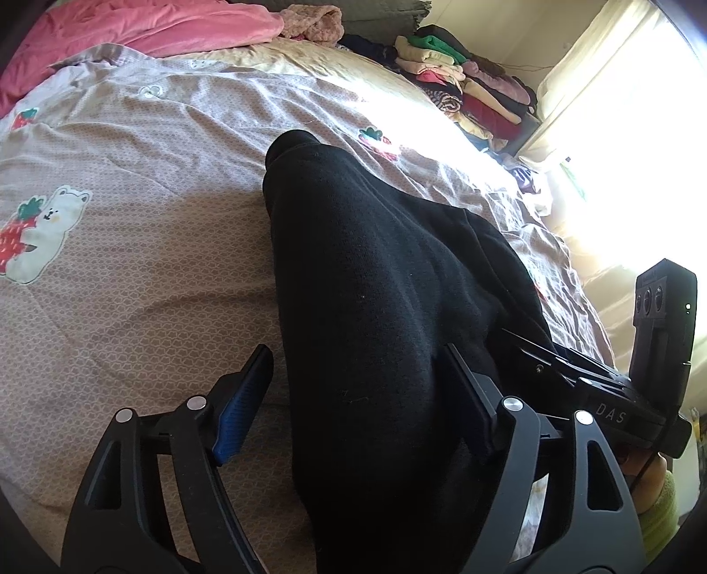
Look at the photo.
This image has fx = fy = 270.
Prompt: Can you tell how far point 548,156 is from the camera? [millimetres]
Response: 1251 mm

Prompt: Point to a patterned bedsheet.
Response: 131,287

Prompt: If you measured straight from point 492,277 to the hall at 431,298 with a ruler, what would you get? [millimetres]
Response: hall not visible

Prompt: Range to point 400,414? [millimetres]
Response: 77 mm

